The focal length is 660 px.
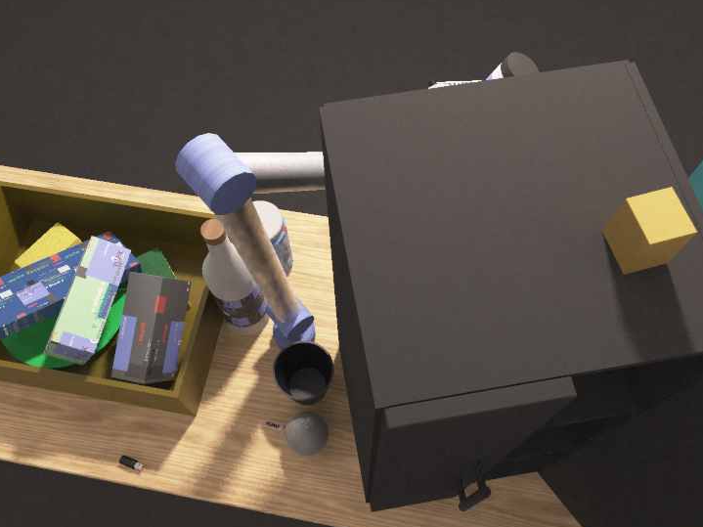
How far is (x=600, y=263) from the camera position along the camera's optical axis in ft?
1.560

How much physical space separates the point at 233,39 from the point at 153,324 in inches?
60.28

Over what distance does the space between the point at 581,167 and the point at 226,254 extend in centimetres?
51.1

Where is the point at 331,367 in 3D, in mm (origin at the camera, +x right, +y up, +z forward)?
(-29, -155, 981)

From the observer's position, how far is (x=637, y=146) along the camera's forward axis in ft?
1.703

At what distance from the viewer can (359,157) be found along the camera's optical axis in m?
0.517

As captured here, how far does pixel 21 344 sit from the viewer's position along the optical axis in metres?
1.077

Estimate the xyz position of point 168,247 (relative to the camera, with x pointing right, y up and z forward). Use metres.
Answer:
(-0.325, 0.028, 1.167)

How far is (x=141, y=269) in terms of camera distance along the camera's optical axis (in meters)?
1.093

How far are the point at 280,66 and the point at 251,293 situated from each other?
1.405m

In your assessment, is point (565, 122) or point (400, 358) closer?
point (400, 358)

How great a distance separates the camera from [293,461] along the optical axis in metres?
1.008

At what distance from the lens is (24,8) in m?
2.315

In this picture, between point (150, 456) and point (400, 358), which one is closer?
point (400, 358)

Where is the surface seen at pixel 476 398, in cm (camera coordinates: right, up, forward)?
(8.3, -8.9, 43.4)

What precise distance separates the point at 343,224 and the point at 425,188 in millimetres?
70

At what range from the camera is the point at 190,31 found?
226.0 centimetres

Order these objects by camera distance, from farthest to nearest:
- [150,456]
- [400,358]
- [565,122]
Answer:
1. [150,456]
2. [565,122]
3. [400,358]

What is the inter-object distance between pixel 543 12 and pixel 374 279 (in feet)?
6.933

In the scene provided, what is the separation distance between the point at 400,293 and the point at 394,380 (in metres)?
0.063

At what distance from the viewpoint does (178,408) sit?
1.002m

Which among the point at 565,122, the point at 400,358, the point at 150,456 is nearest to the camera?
the point at 400,358
